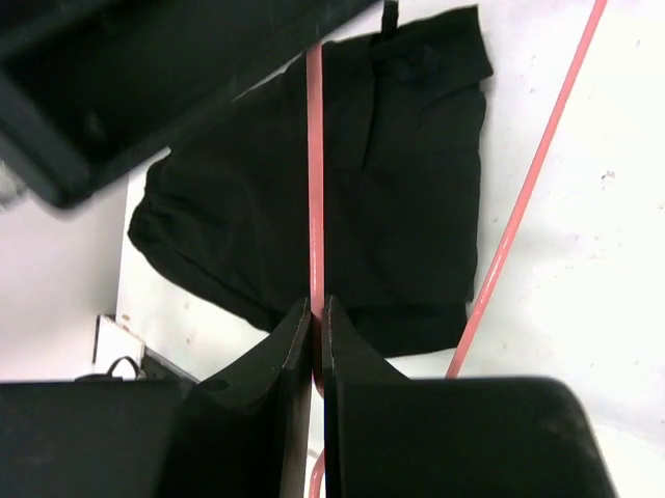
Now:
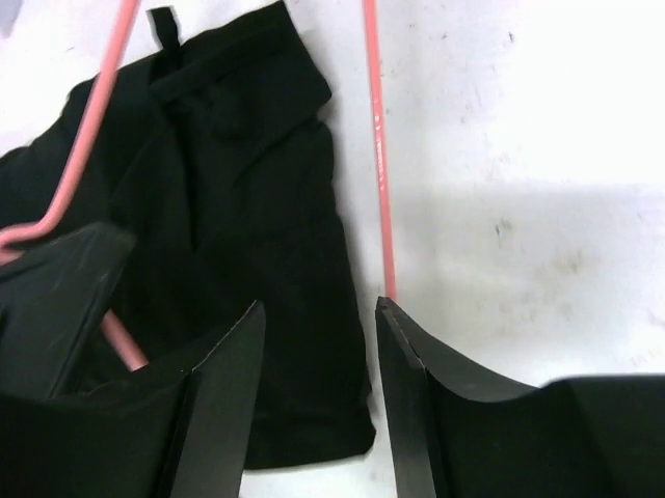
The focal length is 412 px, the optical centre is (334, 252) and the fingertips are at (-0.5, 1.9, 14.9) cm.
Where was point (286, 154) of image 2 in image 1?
[455, 102]
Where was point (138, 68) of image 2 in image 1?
[363, 38]
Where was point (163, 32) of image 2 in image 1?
[387, 17]
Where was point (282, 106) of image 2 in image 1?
[460, 70]
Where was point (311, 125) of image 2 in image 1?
[475, 89]
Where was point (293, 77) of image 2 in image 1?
[472, 53]
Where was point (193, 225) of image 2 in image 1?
[366, 151]
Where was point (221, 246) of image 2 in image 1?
[386, 166]
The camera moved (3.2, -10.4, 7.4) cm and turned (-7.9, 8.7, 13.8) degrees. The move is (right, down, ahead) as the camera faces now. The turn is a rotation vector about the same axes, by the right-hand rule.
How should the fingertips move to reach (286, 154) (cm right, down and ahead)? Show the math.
In image 1: (455, 102)
Lens distortion: small
With the camera's turn undone = (455, 102) rotated by (7.9, -8.7, -13.8) degrees = (348, 21)
Parallax in y = 21 - 154 = -133 px
Pixels from centre = 21 - 252 = -231 px
Depth = (focal length * move down - pixels from centre * move ahead) / parallax = (412 * (-10.4) - (-231) * 7.4) / (-133) = (-4284.8 - (-1709.4)) / (-133) = -2575.4 / (-133) = 19.4 cm
Right of the camera = (x - centre x) * depth / focal length = (286 - 334) * 19.4 / 412 = -2.3 cm
Down from the camera = (y - centre y) * depth / focal length = (154 - 252) * 19.4 / 412 = -4.6 cm
Offset = (right, down, depth) - fingertips = (-2.3, -4.6, 19.4) - (-0.5, 1.9, 14.9) = (-1.8, -6.5, 4.5) cm
Between the fingers? no
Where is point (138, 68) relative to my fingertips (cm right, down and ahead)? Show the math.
In image 1: (363, 38)
Lens distortion: small
With the camera's turn undone = (363, 38) rotated by (7.9, -8.7, -13.8) degrees = (236, -36)
Parallax in y = -36 - 68 = -104 px
Pixels from centre = -36 - 252 = -288 px
Depth = (focal length * move down - pixels from centre * move ahead) / parallax = (412 * (-10.4) - (-288) * 7.4) / (-104) = (-4284.8 - (-2131.2)) / (-104) = -2153.6 / (-104) = 20.7 cm
Right of the camera ≈ -10.0 cm
Down from the camera ≈ -9.3 cm
Offset = (right, down, depth) - fingertips = (-10.0, -9.3, 20.7) - (-0.5, 1.9, 14.9) = (-9.5, -11.2, 5.8) cm
Between the fingers? no
